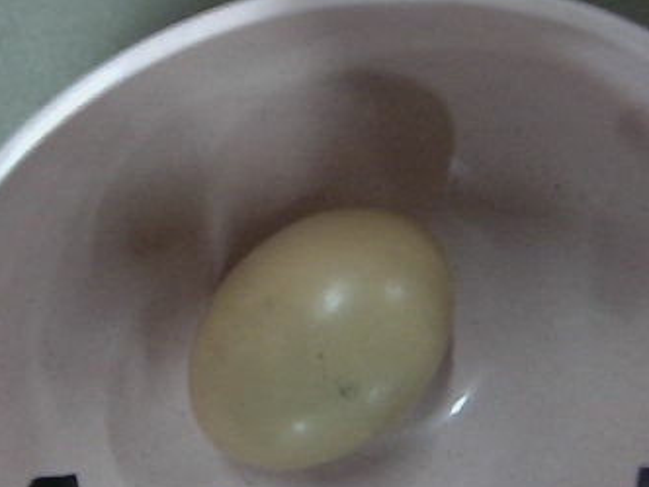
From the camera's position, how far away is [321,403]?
17.1 cm

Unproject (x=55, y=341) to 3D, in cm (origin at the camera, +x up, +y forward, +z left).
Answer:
(-1.9, 17.4, 5.2)

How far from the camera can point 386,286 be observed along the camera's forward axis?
169mm

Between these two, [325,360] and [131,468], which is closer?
[325,360]

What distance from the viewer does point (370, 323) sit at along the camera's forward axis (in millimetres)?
169

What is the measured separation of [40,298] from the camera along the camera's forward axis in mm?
167

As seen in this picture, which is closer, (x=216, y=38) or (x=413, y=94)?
(x=216, y=38)

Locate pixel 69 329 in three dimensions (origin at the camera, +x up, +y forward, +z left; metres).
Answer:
(-0.017, 0.177, 0.050)

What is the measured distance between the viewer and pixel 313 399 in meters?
0.17

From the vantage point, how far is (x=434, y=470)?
20.4cm

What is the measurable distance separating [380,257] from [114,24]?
7.2 centimetres

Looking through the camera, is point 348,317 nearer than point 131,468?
Yes

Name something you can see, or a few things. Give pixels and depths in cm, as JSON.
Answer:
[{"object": "egg", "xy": [321, 333], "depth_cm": 16.7}]

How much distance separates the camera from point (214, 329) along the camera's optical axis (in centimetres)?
17.3

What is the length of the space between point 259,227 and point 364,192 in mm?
23

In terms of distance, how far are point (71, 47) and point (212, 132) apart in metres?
0.04

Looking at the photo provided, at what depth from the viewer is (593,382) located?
19.1 centimetres

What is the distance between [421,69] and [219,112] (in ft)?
0.13
